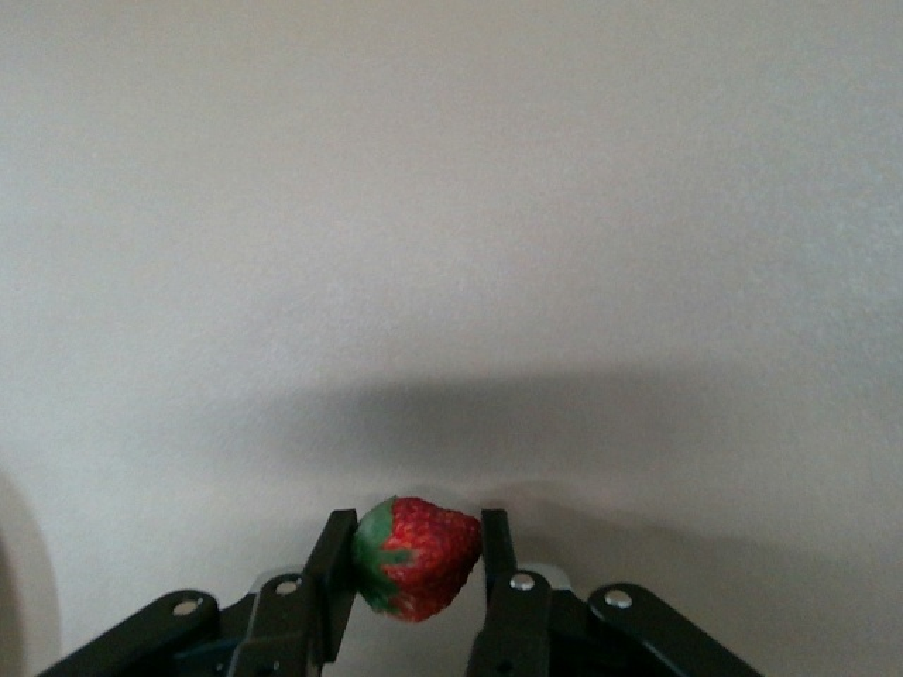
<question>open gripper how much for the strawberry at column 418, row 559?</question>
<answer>0.032 m</answer>
